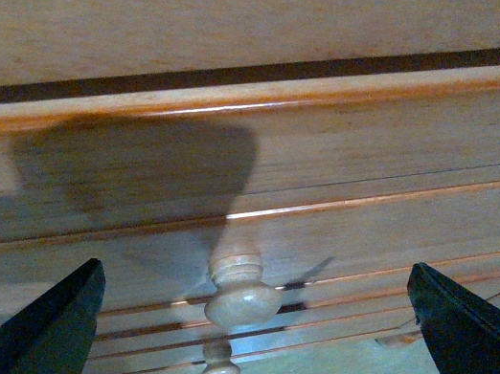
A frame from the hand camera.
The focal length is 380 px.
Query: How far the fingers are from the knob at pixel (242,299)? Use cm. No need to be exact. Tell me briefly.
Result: Distance is 1 cm.
